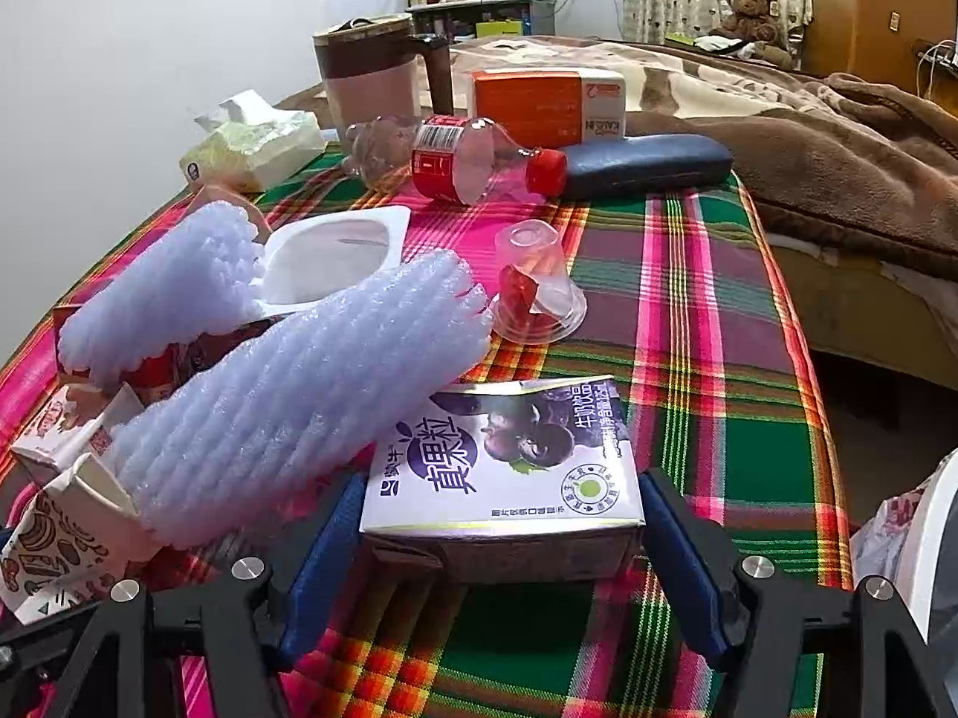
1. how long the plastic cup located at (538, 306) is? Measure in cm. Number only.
5.2
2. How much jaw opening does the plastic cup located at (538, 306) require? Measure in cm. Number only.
3.2
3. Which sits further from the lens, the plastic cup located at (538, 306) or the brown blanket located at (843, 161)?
brown blanket
